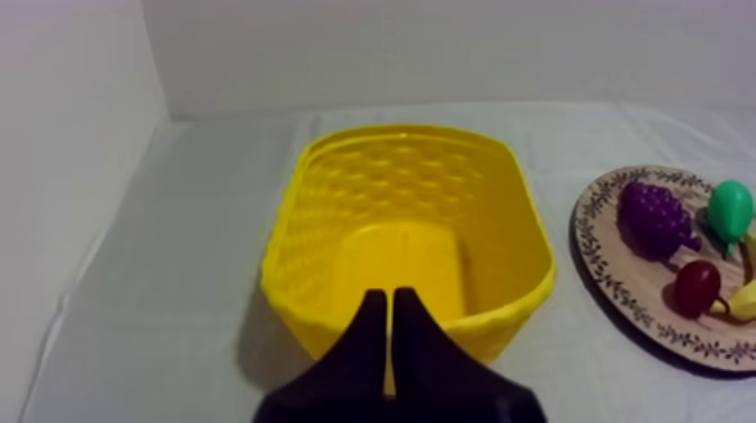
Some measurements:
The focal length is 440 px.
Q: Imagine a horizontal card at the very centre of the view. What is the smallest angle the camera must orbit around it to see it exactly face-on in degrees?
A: about 49°
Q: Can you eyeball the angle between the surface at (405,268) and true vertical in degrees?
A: about 88°
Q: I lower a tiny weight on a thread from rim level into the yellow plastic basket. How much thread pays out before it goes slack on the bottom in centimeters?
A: about 11.1 centimeters
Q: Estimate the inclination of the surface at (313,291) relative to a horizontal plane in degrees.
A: about 75°
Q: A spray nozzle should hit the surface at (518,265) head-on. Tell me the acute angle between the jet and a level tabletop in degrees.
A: about 12°
